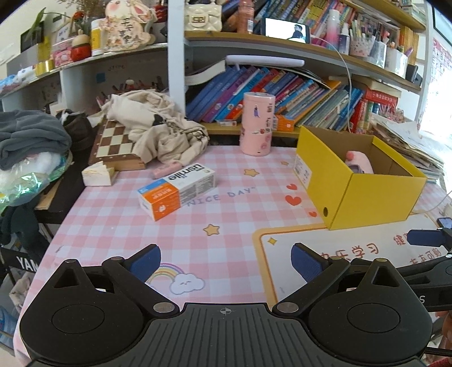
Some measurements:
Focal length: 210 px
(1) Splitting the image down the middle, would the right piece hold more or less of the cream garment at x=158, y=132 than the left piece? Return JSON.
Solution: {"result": "less"}
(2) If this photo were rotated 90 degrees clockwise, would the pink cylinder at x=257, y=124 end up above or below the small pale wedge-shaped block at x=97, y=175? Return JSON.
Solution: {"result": "below"}
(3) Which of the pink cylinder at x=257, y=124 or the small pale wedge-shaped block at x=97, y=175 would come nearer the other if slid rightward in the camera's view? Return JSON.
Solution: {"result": "the small pale wedge-shaped block"}
